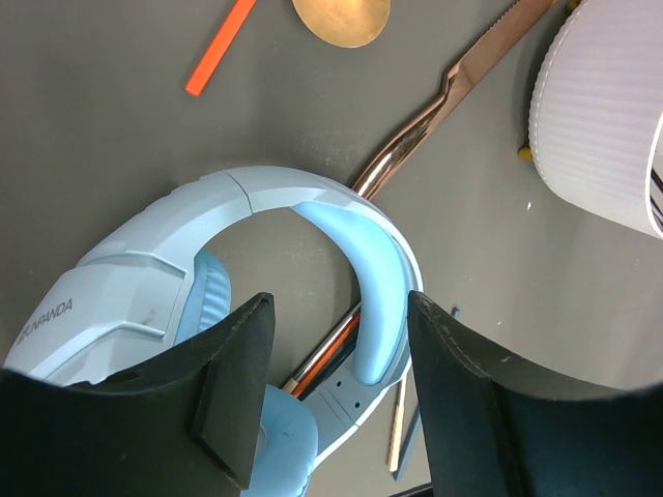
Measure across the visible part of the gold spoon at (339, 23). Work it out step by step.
Actual size ≈ 3.7 cm
Endpoints: (305, 23), (385, 23)
Size in pixels = 385 − 305 = 80 px
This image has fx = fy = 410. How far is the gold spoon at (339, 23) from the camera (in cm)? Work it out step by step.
Depth = focal length × actual size / size in pixels = 410 × 3.7 / 80 = 19.0 cm
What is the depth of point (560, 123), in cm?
23.0
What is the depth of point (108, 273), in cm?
14.4
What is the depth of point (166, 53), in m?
0.176
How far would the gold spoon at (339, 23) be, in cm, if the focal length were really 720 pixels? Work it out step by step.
Depth = focal length × actual size / size in pixels = 720 × 3.7 / 80 = 33.3 cm
